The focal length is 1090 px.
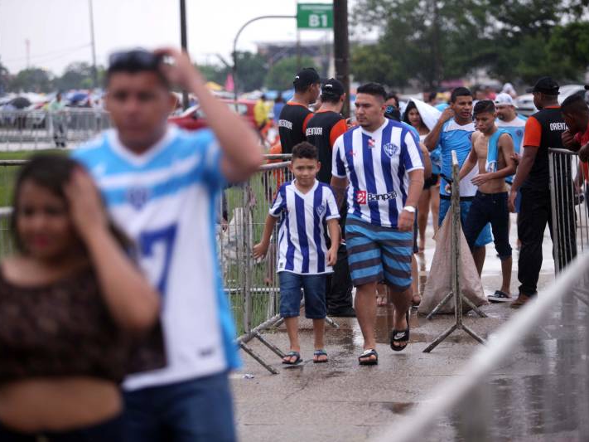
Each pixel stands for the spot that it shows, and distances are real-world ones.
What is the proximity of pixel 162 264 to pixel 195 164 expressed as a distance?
33cm

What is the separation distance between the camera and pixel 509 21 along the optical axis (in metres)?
69.1

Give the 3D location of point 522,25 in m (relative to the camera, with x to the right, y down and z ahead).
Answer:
(14.38, -12.34, 68.80)

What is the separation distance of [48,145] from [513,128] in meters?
24.5

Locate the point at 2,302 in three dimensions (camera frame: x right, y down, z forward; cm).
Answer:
(-80, 22, 300)

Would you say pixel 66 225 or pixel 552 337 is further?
pixel 552 337

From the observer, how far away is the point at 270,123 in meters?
41.4

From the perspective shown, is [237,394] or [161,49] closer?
[161,49]

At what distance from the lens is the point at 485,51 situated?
71689mm

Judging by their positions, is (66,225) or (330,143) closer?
(66,225)

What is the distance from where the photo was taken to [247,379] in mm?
7638

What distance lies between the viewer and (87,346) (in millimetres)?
2983

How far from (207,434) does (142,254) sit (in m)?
0.57

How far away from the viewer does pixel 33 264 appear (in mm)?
3072

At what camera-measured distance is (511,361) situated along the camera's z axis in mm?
3742

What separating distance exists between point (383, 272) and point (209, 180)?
468 centimetres

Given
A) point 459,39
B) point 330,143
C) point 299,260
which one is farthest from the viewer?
point 459,39

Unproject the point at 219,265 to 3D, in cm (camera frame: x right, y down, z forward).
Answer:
(-55, 33, 805)

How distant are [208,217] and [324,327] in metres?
5.38

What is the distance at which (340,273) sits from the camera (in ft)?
33.3

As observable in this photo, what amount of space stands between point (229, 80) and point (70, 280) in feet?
221

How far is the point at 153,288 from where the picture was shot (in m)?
3.22

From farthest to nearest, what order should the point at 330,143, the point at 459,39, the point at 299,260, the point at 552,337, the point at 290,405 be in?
the point at 459,39
the point at 330,143
the point at 299,260
the point at 290,405
the point at 552,337
